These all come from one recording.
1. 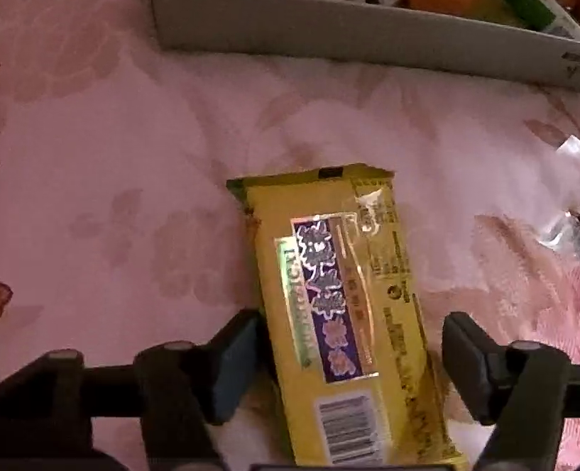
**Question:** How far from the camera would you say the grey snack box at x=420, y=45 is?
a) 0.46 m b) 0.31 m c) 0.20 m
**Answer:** c)

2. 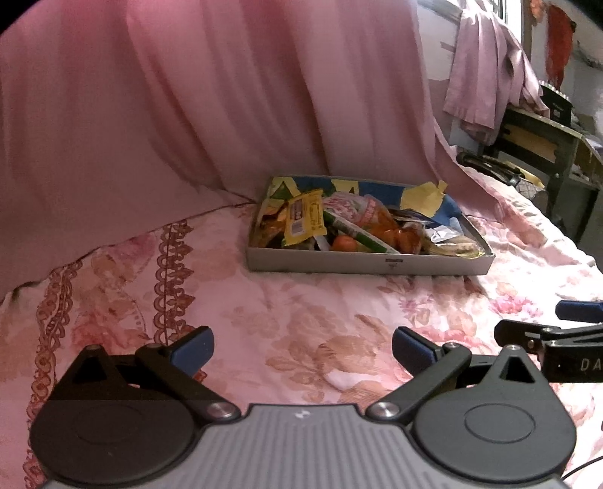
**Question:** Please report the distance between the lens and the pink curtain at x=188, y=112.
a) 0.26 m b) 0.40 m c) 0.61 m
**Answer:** b)

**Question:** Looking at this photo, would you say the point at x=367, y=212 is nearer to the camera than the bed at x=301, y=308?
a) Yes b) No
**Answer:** b)

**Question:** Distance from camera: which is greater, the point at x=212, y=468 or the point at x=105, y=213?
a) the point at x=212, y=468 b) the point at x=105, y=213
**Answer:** b)

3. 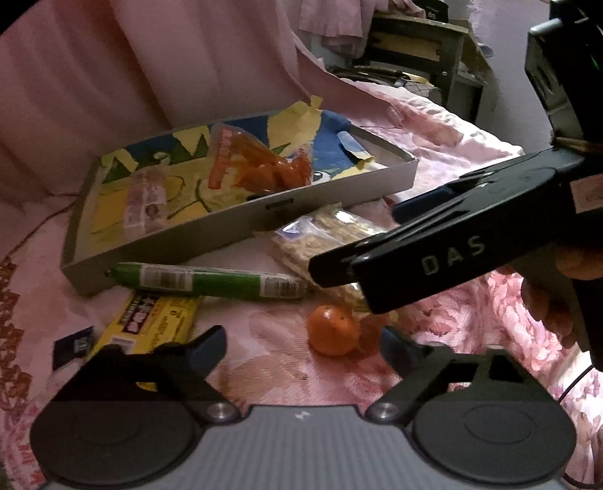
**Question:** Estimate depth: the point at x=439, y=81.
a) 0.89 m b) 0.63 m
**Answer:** b)

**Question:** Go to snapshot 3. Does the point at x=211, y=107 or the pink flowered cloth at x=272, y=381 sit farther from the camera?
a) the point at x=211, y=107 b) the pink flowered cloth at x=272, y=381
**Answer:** a)

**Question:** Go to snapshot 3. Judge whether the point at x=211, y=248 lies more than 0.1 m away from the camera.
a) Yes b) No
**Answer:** a)

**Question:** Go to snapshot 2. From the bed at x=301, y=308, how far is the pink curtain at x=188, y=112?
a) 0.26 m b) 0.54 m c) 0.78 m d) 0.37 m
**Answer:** d)

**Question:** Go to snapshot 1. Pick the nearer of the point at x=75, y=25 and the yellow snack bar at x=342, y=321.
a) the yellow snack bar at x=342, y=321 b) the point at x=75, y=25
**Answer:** a)

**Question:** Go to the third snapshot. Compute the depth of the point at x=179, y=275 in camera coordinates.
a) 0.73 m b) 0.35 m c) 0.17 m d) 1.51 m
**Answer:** c)

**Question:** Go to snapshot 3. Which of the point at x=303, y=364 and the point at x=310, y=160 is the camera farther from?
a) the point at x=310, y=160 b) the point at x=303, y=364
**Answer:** a)

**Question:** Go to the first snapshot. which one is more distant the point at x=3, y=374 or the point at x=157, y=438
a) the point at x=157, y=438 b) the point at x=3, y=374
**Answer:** b)

